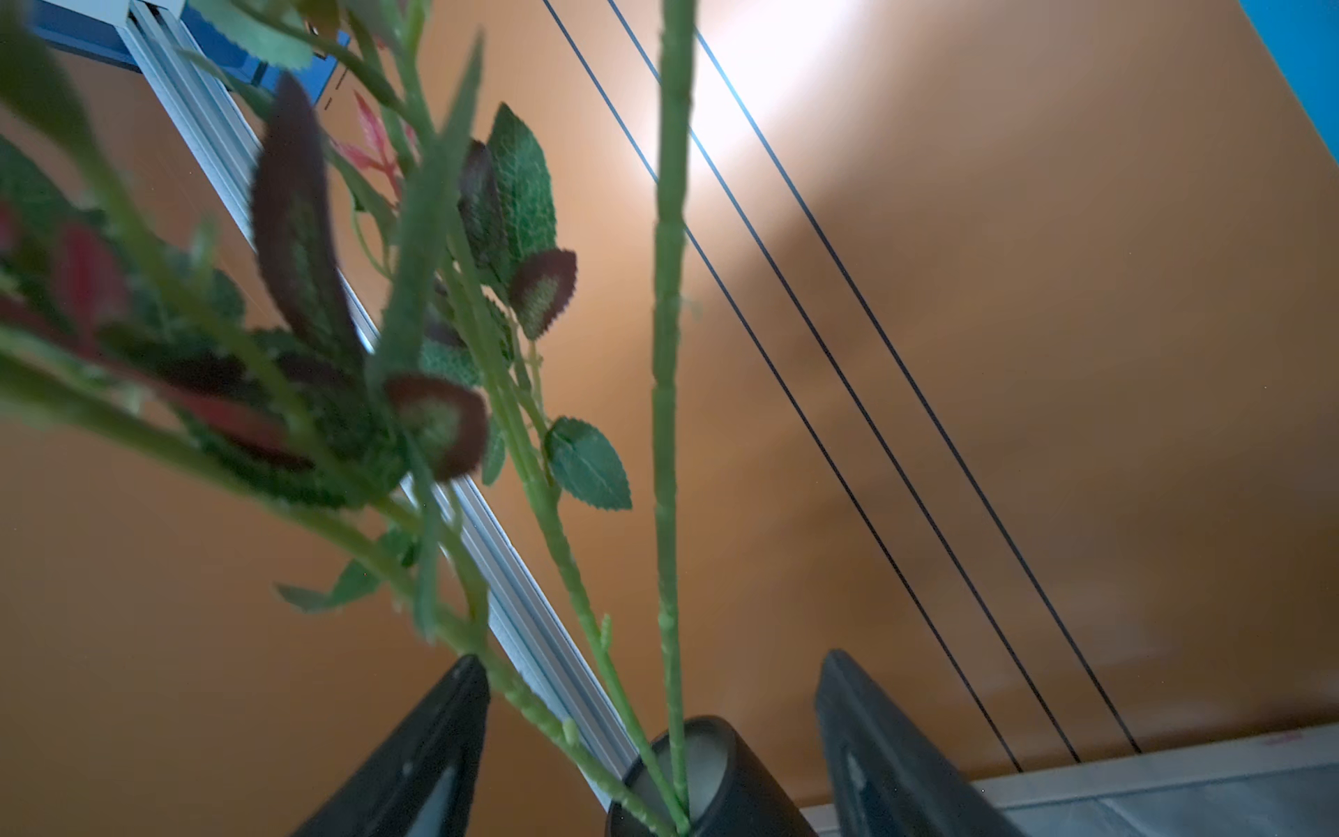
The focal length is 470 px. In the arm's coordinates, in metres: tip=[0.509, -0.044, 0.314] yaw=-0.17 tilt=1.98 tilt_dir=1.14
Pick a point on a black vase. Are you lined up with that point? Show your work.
Black vase: at (718, 800)
Spot straight below the gripper: (656, 675)
Offset right in the image: about -0.026 m, ignoring height (the point only appears right of the landing spot because of the viewpoint)
Offset up in the image: about 0.091 m, ignoring height (the point only appears below the landing spot because of the viewpoint)
Image right, in the arm's axes = (cos(yaw), sin(yaw)) = (cos(-0.17), sin(-0.17)) = (0.986, -0.169)
Image up, in the arm's axes = (-sin(yaw), cos(yaw)) = (0.169, 0.986)
Move = offset right * image right + offset up * image up = -0.026 * (0.986, -0.169) + 0.091 * (0.169, 0.986) = (-0.010, 0.094) m
Target = tip + move = (0.509, -0.044) + (-0.010, 0.094) = (0.499, 0.050) m
Length of the move = sqrt((-0.010)^2 + 0.094^2) = 0.095 m
Lined up (within 0.02 m)? 0.095 >= 0.02, so no
